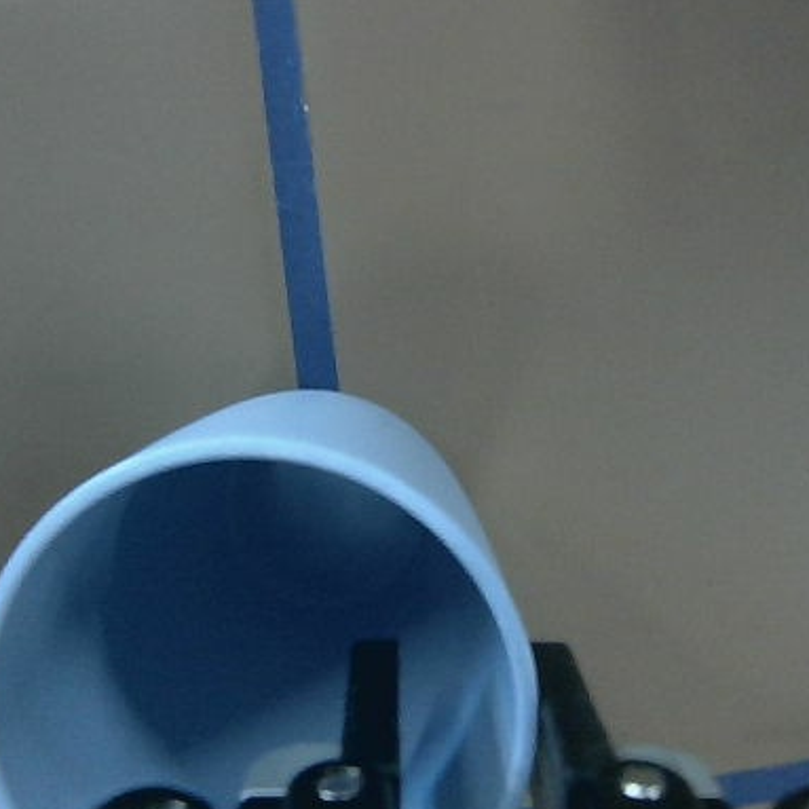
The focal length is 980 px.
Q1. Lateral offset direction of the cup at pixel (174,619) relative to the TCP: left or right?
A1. Left.

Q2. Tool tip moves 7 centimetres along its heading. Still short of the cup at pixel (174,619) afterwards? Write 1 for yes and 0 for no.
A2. 0

